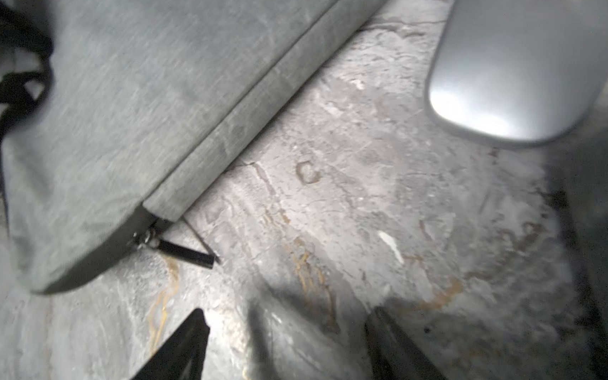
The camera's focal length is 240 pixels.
Q: Camera-to-spot at <120, 99> range, in cm? Just the number.
A: 12.4
Q: What's the depth to the spot at <425, 255>, in cm? Just the number.
A: 10.2
Q: Quick one: depth of the spot at <131, 292>, in cm? Just the number.
A: 13.1
Q: What's the distance to the spot at <299, 343> from the camera position, in cm? Just the number.
A: 10.3
